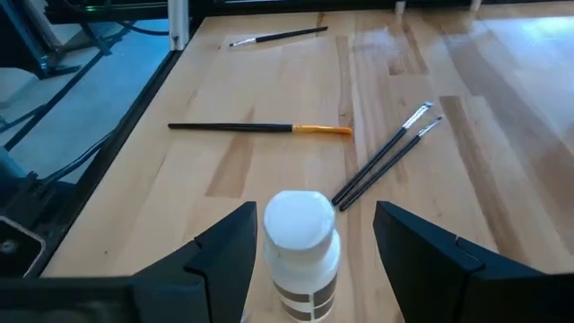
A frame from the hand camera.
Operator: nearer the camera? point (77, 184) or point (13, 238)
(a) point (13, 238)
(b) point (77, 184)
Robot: a
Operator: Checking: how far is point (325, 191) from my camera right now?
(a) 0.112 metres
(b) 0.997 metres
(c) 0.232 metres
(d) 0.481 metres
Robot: c
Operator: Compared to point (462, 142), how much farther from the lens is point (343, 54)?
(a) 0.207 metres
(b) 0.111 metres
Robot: b
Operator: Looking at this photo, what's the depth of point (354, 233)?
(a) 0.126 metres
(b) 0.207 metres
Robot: b
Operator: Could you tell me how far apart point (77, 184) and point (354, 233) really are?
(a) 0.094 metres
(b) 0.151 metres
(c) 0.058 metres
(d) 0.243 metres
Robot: d
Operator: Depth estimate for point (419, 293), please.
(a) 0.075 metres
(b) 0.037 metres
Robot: a
